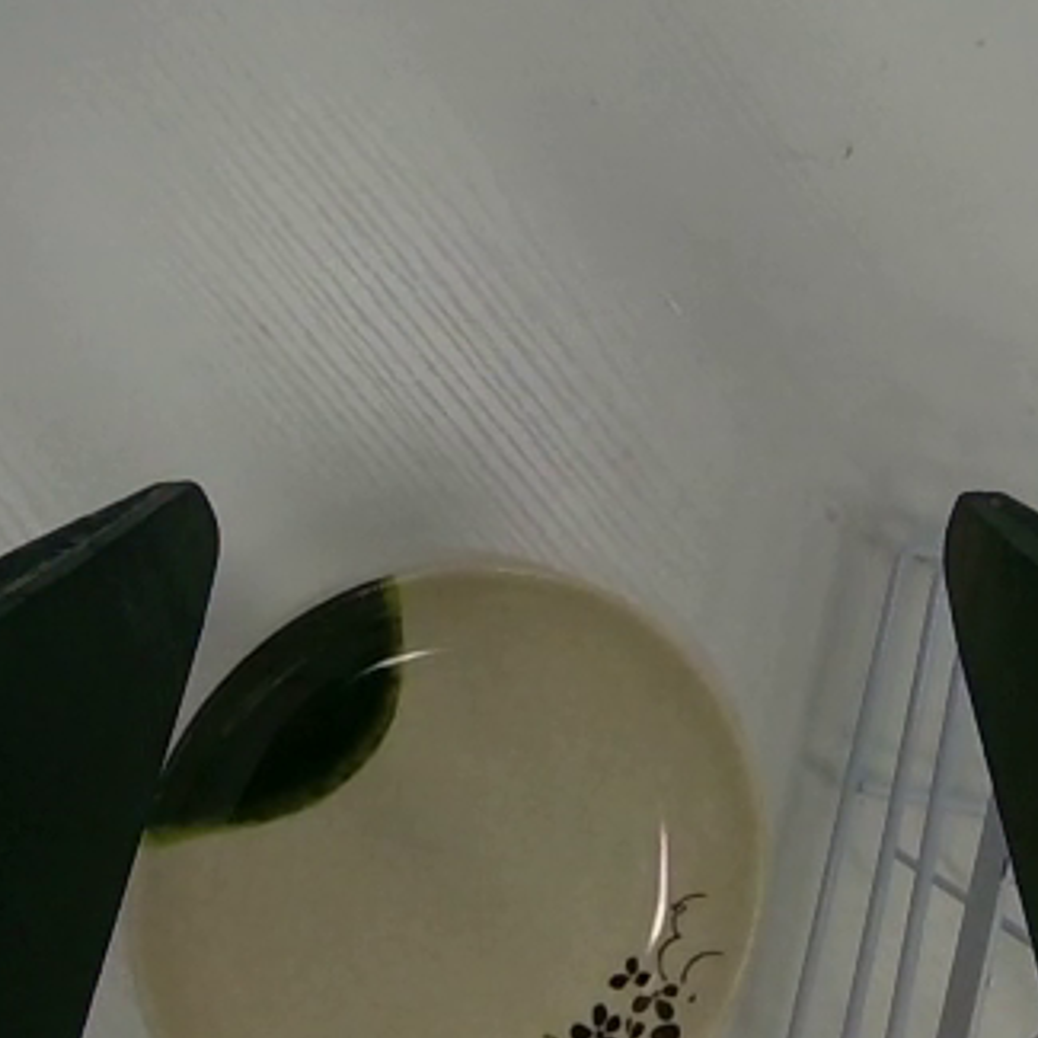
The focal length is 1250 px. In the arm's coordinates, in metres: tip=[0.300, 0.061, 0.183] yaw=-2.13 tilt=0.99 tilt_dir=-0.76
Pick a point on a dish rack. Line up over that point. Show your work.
Dish rack: at (918, 1010)
Where the gripper would land: (400, 487)
Offset right in the image ≈ 0.143 m
Offset up in the image ≈ -0.142 m
Image right, in the arm's axes = (cos(yaw), sin(yaw)) = (cos(-2.13), sin(-2.13)) = (-0.531, -0.848)
Image up, in the arm's axes = (-sin(yaw), cos(yaw)) = (0.848, -0.531)
Move = offset right * image right + offset up * image up = 0.143 * (-0.531, -0.848) + (-0.142) * (0.848, -0.531) = (-0.196, -0.046) m
Goal = tip + move = (0.300, 0.061) + (-0.196, -0.046) = (0.104, 0.015) m
Distance to move = sqrt((-0.196)^2 + (-0.046)^2) = 0.201 m
Lined up before the move (within 0.02 m)? 0.201 >= 0.02, so no
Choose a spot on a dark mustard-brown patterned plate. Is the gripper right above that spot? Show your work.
Dark mustard-brown patterned plate: at (451, 873)
Where the gripper would land: (400, 487)
Offset right in the image ≈ 0.014 m
Offset up in the image ≈ -0.095 m
Image right, in the arm's axes = (cos(yaw), sin(yaw)) = (cos(-2.13), sin(-2.13)) = (-0.531, -0.848)
Image up, in the arm's axes = (-sin(yaw), cos(yaw)) = (0.848, -0.531)
Move = offset right * image right + offset up * image up = 0.014 * (-0.531, -0.848) + (-0.095) * (0.848, -0.531) = (-0.088, 0.039) m
Goal = tip + move = (0.300, 0.061) + (-0.088, 0.039) = (0.212, 0.100) m
Distance to move = sqrt((-0.088)^2 + 0.039^2) = 0.096 m
Lined up (within 0.02 m)? 0.096 >= 0.02, so no
